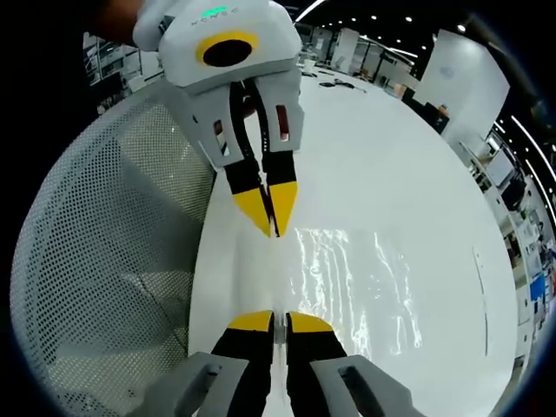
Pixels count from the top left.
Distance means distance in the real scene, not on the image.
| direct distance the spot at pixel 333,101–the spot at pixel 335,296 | 63.1 centimeters |
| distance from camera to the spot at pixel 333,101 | 52.2 centimeters |
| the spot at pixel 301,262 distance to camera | 20.0 centimeters |
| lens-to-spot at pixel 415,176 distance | 34.9 centimeters |
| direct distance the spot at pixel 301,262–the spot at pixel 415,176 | 38.1 centimeters |
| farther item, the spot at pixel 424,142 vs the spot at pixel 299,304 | The spot at pixel 424,142 |
